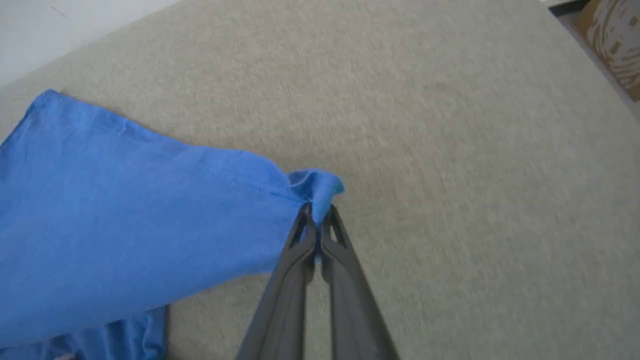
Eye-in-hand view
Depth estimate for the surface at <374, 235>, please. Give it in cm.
15.3
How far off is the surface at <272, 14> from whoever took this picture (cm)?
22.2
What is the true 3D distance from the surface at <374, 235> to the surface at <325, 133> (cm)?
7.8
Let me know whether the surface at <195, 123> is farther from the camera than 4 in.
yes
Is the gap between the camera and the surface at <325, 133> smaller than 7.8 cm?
no
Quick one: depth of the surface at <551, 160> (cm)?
15.1
